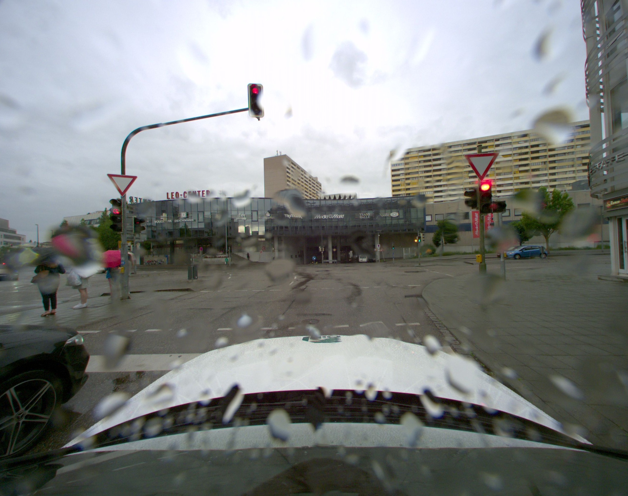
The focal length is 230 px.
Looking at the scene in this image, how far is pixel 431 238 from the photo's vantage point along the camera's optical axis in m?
51.7

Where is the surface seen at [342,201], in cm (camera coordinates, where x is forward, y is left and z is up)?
(4742, -492, 906)

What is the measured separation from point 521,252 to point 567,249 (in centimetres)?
2078

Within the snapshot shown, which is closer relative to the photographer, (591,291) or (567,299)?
(567,299)

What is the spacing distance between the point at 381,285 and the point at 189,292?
767cm

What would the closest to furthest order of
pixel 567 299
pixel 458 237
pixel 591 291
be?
pixel 567 299 < pixel 591 291 < pixel 458 237

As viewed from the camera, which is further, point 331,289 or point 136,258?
point 136,258

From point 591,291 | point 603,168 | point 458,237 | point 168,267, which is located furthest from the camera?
point 458,237

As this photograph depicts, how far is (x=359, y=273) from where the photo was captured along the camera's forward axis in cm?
1618

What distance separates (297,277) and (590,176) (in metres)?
13.9

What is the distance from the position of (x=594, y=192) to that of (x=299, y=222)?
3959cm

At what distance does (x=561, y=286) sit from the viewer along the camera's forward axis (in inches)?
304

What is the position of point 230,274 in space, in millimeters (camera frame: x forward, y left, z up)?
(19315, 7253, -2261)

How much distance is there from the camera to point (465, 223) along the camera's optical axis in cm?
4962

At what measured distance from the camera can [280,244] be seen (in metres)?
49.9

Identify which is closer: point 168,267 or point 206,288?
point 206,288

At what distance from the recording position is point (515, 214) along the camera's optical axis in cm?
4678

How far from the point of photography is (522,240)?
43225 mm

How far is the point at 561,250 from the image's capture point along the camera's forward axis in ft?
118

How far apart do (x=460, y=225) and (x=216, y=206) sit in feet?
162

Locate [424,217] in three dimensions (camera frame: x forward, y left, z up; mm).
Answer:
(45511, -20470, 5613)

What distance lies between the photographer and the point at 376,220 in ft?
155

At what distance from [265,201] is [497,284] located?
40471 mm
